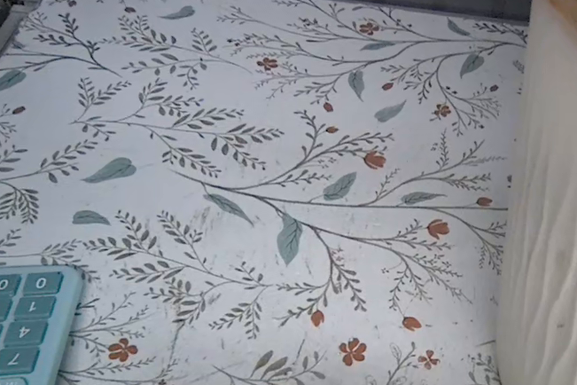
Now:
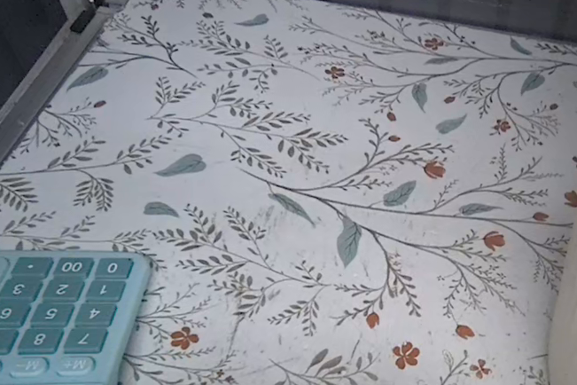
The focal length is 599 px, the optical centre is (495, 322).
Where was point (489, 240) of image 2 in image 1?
[433, 229]
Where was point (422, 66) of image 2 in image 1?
[358, 53]
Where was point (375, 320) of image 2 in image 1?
[319, 318]
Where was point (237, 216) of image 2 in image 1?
[171, 220]
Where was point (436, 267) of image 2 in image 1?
[380, 259]
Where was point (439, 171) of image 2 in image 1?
[379, 161]
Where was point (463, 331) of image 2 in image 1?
[409, 322]
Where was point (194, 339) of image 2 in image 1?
[133, 350]
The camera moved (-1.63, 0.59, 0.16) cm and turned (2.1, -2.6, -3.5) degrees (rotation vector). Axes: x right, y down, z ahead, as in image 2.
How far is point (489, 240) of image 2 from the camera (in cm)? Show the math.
Same point in image 1: (433, 229)
Lens distortion: small, but non-square pixels can throw off triangulation
Depth ≈ 41.4 cm
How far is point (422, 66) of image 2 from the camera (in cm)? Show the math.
Same point in image 1: (358, 53)
Lens distortion: small, but non-square pixels can throw off triangulation
Depth ≈ 50.3 cm
